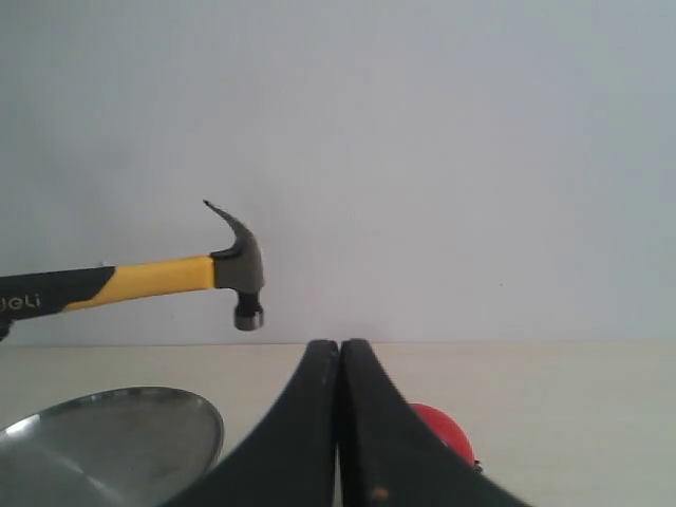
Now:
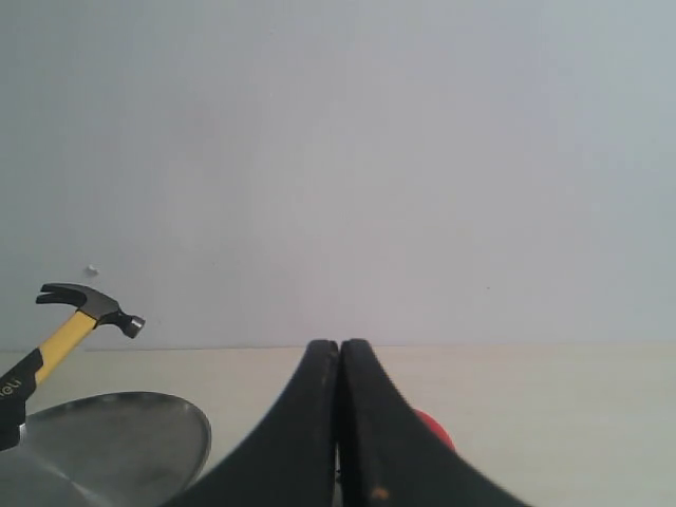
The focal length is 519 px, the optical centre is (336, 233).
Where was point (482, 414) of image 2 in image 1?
[495, 412]
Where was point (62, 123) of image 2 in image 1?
[76, 120]
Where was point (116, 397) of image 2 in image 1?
[131, 392]
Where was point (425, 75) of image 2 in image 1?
[437, 69]
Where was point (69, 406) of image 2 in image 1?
[83, 400]
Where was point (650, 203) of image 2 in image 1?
[668, 198]
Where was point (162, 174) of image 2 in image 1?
[174, 171]
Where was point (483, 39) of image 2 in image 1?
[497, 32]
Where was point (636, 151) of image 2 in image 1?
[654, 145]
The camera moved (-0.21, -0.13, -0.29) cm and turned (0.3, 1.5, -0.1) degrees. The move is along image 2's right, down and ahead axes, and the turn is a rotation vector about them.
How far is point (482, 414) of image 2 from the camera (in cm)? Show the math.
Match in image 1: (495, 412)
Lens distortion: small
With the camera's turn undone = (495, 412) rotated by (-0.3, -1.5, 0.1) degrees = (480, 414)
Shift in x = 480 − 482 = -2 px, too small to triangulate
Estimated depth ≈ 54.2 cm
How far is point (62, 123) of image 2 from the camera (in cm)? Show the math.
Match in image 1: (76, 120)
Lens distortion: small
With the camera's turn undone = (76, 120) rotated by (-0.3, -1.5, 0.1) degrees = (59, 121)
Shift in x = 59 − 62 = -3 px, too small to triangulate
Estimated depth ≈ 66.1 cm
